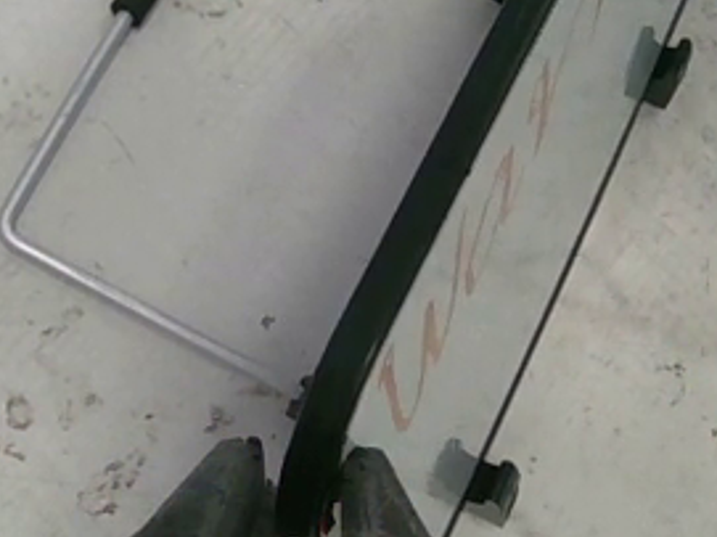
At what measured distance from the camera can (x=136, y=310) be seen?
12.74 inches

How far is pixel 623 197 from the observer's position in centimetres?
39.6

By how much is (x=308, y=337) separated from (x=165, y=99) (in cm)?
8.2

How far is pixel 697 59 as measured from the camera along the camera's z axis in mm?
421

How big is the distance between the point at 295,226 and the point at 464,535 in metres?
0.11

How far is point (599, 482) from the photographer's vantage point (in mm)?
368

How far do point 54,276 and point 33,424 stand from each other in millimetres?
42

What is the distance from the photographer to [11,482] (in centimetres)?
30.3

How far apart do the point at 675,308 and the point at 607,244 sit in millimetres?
33

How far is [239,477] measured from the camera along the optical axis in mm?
125

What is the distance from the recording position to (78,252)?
1.062ft

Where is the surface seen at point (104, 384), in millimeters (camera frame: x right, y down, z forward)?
(-71, 33, 318)

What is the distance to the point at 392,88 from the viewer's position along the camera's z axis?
370 mm

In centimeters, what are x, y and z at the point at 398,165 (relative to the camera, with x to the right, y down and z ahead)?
(1.2, -3.2, 36.5)

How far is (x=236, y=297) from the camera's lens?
33.7cm

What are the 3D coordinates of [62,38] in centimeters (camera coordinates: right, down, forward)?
(-8.6, -6.7, 33.6)
